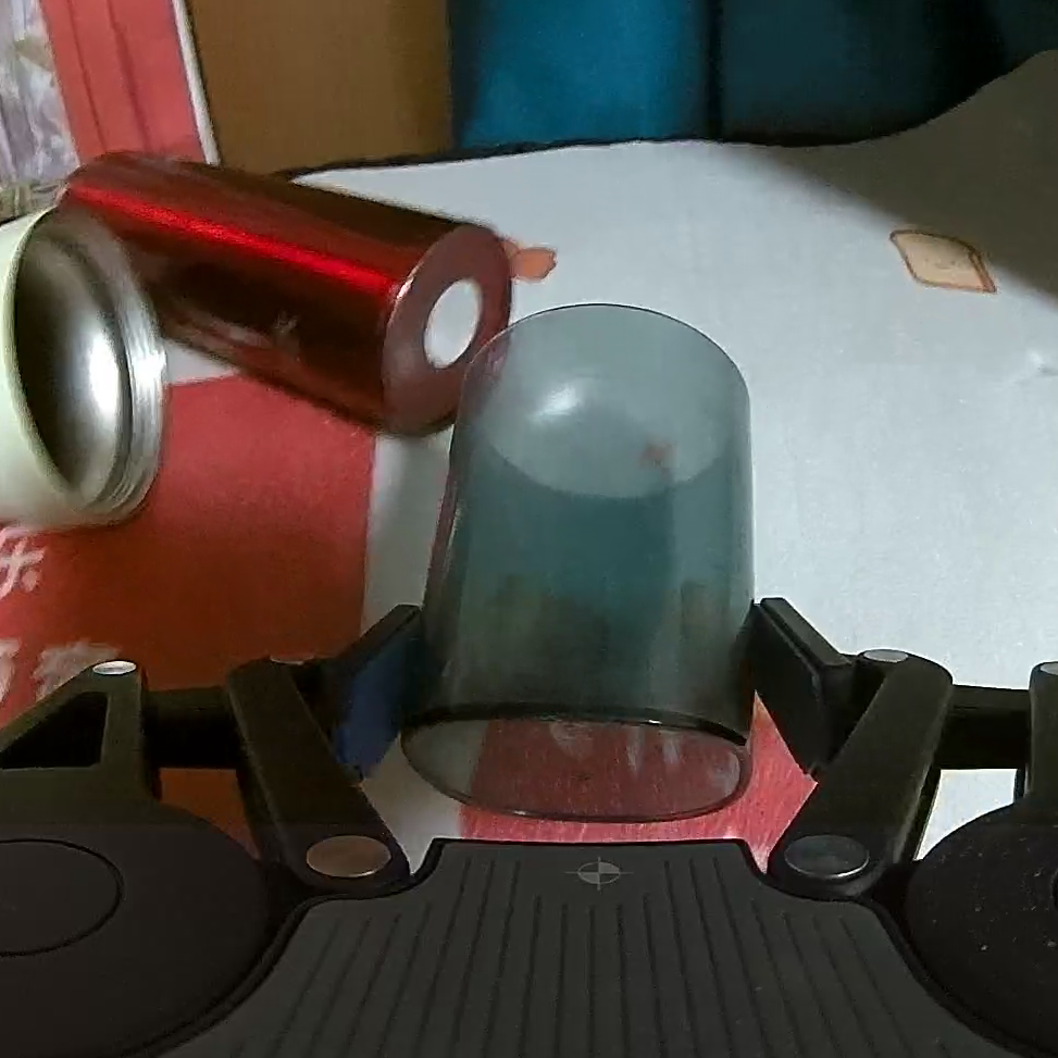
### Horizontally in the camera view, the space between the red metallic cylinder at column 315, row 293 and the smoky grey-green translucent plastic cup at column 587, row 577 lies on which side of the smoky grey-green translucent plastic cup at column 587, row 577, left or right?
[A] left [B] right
[A] left

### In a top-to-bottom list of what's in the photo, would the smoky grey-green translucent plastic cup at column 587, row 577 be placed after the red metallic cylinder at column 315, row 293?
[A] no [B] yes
[B] yes

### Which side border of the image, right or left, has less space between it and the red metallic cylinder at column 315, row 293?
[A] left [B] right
[A] left

